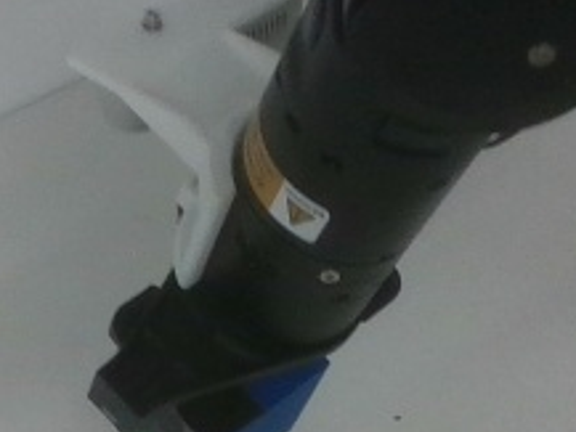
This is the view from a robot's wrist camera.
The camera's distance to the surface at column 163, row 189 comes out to 0.760 m.
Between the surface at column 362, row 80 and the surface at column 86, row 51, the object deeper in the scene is the surface at column 86, row 51.
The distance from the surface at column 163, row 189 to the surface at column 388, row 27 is 0.513 m.
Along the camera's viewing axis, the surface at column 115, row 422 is 0.388 m out.
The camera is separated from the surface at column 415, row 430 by 0.628 m.
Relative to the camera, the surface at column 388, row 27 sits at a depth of 0.257 m.
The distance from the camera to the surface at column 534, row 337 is 0.680 m.
